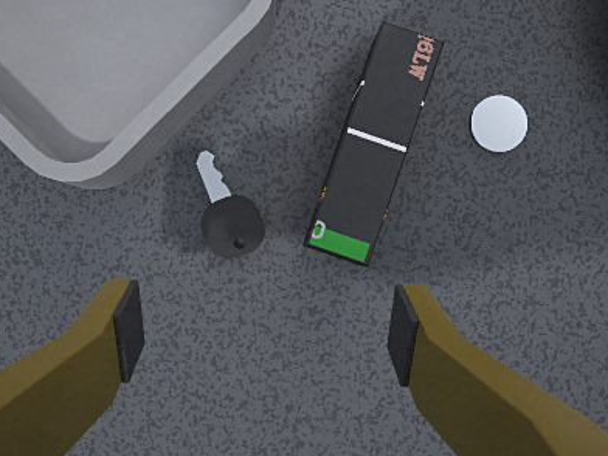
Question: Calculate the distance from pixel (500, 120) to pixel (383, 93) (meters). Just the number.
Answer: 0.050

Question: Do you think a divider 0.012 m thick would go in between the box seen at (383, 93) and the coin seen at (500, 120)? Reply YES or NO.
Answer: YES.

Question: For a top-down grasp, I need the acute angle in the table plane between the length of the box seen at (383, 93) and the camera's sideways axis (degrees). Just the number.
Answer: 71

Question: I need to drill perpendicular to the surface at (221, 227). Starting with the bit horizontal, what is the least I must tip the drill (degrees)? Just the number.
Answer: 90

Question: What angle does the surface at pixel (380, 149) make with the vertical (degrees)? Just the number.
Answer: 90

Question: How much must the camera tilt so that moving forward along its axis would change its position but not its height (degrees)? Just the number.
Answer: 86

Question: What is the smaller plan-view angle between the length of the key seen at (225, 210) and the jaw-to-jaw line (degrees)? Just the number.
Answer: 67

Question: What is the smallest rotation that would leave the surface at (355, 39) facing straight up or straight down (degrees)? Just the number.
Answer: 0

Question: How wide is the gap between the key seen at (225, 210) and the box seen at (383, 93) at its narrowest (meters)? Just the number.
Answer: 0.014

